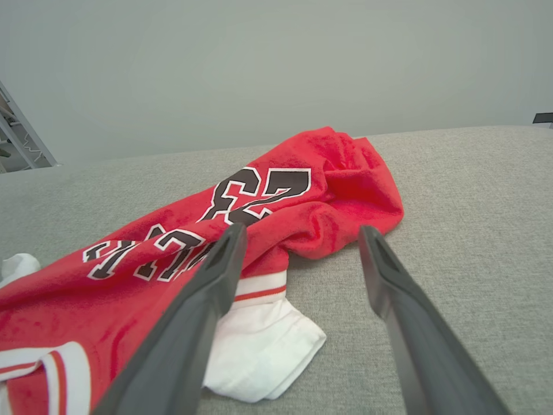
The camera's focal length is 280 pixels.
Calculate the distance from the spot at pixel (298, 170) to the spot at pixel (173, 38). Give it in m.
Somewhere around 0.446 m.

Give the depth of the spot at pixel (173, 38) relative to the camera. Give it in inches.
The camera is 20.6 in from the spot at pixel (173, 38).

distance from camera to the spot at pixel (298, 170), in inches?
Depth: 9.7 in.

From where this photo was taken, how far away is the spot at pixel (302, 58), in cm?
It's roughly 50.6 cm from the lens.

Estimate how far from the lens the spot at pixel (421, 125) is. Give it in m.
Somewhere near 0.545 m.

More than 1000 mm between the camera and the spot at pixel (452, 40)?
no

